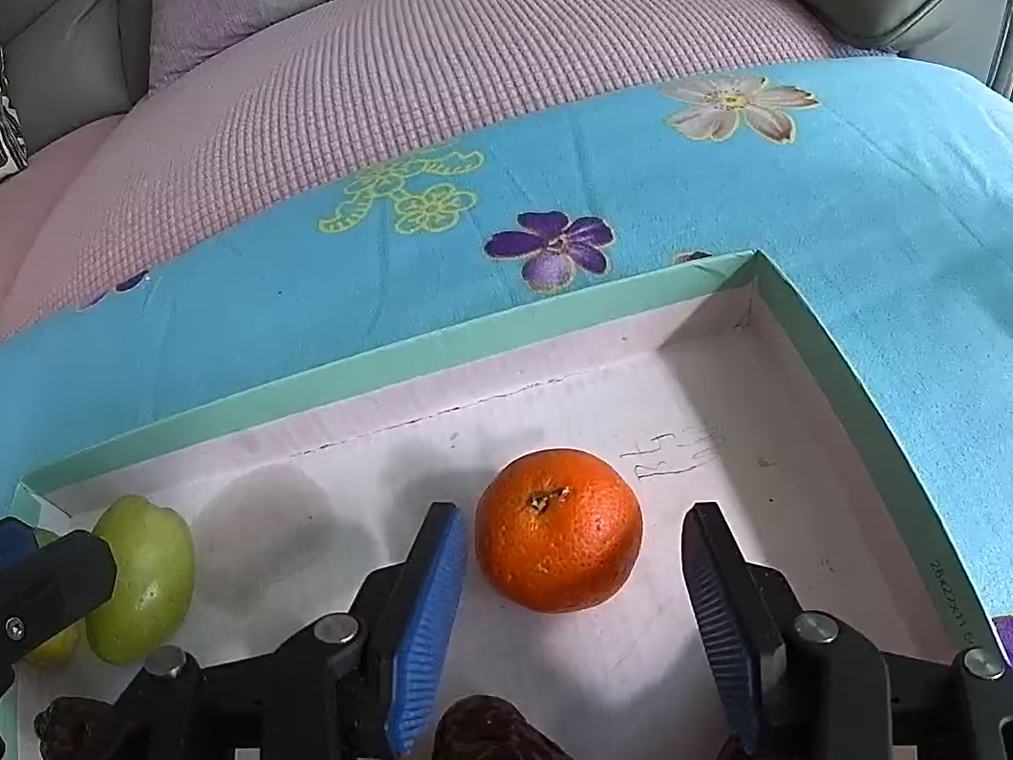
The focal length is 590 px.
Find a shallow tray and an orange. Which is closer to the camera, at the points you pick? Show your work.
Shallow tray: at (348, 379), depth ≈ 16.3 cm
Orange: at (559, 529), depth ≈ 11.8 cm
Comparison: 11.8 < 16.3
Closer: orange
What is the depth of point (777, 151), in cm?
23.9
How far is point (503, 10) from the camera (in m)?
0.375
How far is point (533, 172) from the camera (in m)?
0.249
